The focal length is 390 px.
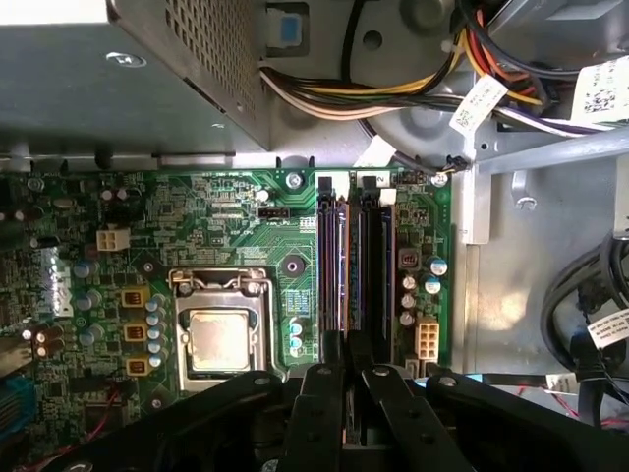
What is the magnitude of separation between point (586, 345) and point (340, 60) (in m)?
0.19

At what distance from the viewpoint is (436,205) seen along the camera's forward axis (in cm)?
19.5

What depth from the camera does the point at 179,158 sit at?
198 millimetres

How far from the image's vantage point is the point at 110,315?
0.20 metres

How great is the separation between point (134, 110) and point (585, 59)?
0.636 feet

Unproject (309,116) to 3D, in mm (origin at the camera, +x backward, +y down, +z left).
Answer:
(-199, -64, 3)

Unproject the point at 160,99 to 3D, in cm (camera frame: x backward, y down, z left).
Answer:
(-9.3, -3.4, 3.7)

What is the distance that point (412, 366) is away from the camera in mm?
196

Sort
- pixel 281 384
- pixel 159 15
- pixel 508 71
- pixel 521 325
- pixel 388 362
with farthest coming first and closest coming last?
1. pixel 521 325
2. pixel 388 362
3. pixel 508 71
4. pixel 281 384
5. pixel 159 15

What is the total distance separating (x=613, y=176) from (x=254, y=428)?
224 mm

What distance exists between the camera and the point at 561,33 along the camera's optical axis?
0.484 ft

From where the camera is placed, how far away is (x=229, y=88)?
0.12m

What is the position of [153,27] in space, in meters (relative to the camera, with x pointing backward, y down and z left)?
(-0.064, -0.035, 0.027)

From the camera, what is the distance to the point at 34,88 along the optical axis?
82 mm

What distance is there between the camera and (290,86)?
17.9 centimetres

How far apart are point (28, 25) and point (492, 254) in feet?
0.70

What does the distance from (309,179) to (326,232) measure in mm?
31

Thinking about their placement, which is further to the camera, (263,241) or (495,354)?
(495,354)

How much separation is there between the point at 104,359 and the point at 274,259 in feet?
0.35

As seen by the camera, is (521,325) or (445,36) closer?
(445,36)

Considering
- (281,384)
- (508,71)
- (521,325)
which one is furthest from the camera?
(521,325)

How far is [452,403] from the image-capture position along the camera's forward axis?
102 millimetres

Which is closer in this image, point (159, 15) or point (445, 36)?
point (159, 15)
